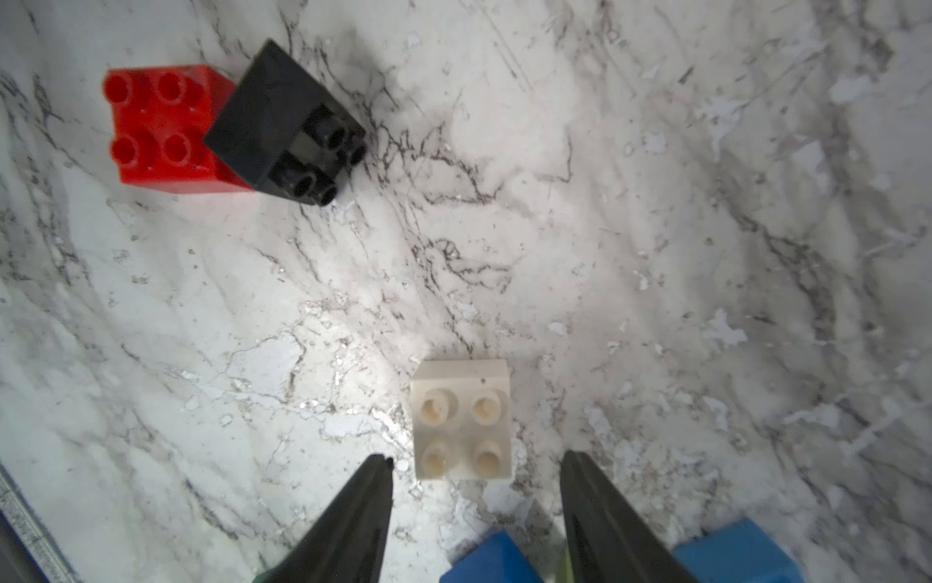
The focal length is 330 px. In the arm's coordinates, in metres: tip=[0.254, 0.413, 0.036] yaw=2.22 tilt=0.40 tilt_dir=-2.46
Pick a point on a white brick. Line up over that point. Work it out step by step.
White brick: at (460, 419)
Going straight down, the gripper lands at: (471, 435)
Offset right in the picture ~ -0.004 m
Offset up in the picture ~ 0.006 m
Picture right, in the arm's axes = (cos(yaw), sin(yaw)) = (cos(2.22), sin(2.22)) = (-0.605, 0.797)
Picture up, in the arm's axes = (-sin(yaw), cos(yaw)) = (-0.797, -0.605)
Move = offset right * picture right + offset up * picture up = -0.004 * (-0.605, 0.797) + 0.006 * (-0.797, -0.605) = (-0.002, -0.007) m
Target = tip + move = (0.254, 0.413) + (-0.002, -0.007) = (0.252, 0.406) m
Distance to move = sqrt((-0.002)**2 + (-0.007)**2) = 0.007 m
Lined up already (within 0.02 m)? 0.007 < 0.02, so yes
